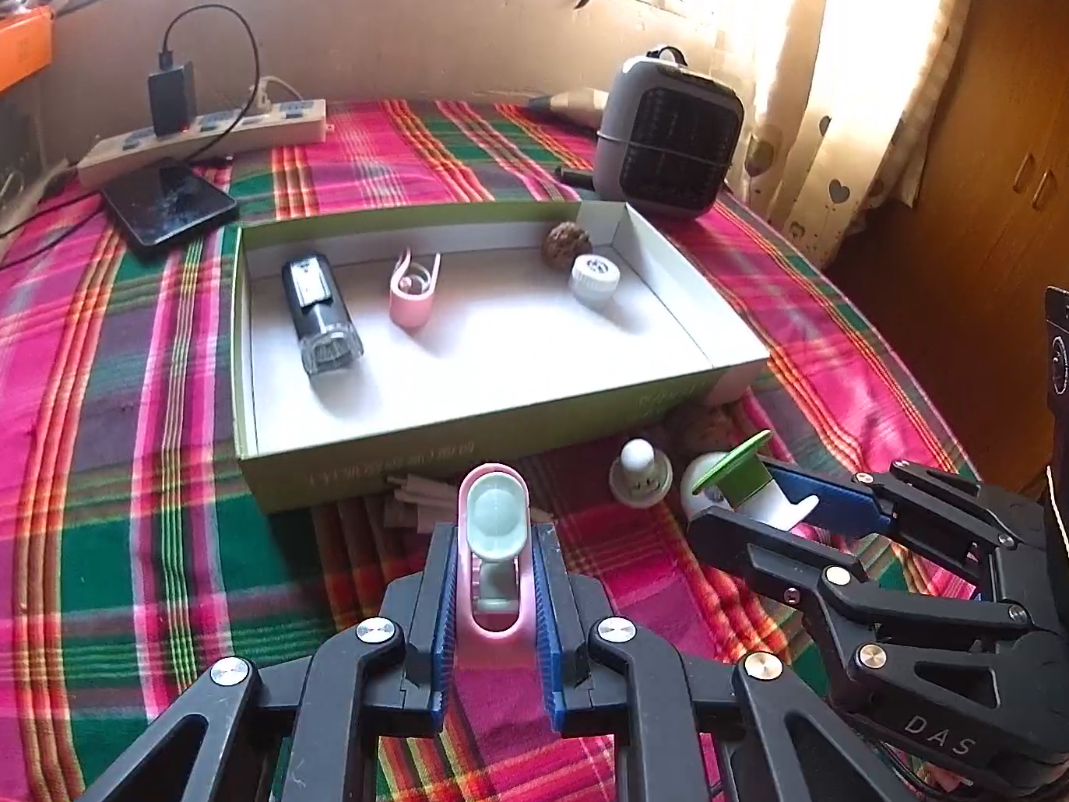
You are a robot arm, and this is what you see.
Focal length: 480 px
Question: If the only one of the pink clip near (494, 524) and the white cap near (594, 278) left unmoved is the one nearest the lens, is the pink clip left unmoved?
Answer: yes

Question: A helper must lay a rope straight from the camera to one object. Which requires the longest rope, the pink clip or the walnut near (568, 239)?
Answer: the walnut

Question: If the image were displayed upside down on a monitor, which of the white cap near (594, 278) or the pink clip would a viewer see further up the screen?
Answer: the pink clip

